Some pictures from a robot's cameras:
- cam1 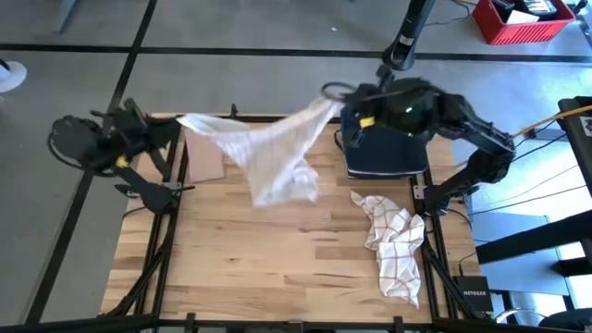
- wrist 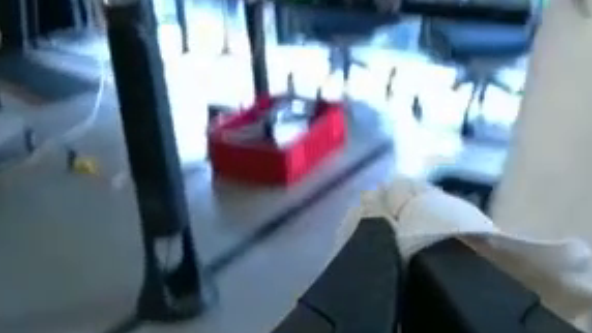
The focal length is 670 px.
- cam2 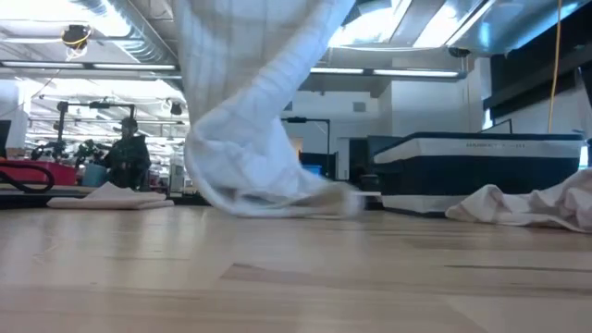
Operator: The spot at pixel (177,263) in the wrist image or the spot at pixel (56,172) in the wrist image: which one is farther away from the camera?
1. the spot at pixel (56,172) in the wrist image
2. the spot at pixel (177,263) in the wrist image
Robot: 1
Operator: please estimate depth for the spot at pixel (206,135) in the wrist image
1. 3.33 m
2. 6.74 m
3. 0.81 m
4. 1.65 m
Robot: 1
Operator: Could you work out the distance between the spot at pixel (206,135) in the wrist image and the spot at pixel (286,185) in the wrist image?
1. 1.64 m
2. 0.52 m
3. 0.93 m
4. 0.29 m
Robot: 2
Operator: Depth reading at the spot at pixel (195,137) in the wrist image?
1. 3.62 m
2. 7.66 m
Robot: 1
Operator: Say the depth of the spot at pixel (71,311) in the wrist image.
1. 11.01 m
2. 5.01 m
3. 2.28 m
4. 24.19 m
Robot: 3
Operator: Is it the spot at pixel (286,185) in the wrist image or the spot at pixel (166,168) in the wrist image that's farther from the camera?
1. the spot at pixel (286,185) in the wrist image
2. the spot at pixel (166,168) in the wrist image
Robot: 1
